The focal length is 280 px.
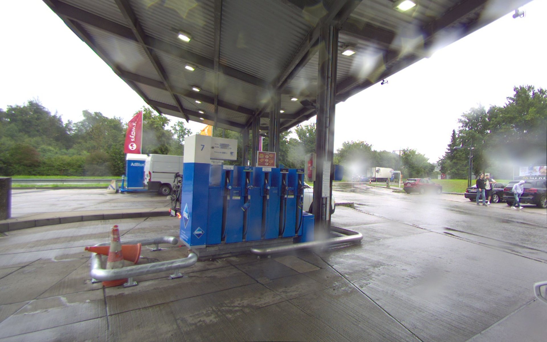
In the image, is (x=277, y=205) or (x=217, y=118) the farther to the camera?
(x=217, y=118)

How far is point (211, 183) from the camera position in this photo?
509 cm

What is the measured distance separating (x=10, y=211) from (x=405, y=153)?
81.8 m

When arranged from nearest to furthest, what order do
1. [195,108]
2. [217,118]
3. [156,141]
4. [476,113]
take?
[195,108] → [217,118] → [156,141] → [476,113]

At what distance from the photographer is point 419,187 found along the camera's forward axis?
2988cm

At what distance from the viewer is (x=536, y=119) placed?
39.9 meters

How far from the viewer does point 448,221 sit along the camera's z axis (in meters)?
9.13

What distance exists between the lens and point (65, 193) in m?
15.6

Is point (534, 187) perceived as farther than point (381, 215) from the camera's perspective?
Yes

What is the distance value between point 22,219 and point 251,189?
630 cm

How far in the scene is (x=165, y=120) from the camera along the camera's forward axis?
43.2 meters

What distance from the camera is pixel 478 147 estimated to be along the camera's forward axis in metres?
46.8

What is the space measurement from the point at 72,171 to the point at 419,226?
42573 mm

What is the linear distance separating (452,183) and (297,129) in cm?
3397

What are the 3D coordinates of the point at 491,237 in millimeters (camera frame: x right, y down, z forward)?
(5257, 1519, 6836)

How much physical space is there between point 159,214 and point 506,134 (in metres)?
52.5

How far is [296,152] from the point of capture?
202ft

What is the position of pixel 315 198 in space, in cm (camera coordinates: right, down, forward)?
(91, 56, 644)

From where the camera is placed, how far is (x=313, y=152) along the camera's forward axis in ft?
20.7

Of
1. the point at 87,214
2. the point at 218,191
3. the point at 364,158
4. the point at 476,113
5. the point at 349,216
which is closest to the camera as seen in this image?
the point at 218,191

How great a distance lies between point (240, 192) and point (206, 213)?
0.71 metres

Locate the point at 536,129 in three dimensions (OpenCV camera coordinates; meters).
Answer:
(37.27, -5.95, 40.06)

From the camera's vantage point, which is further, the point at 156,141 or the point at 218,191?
the point at 156,141
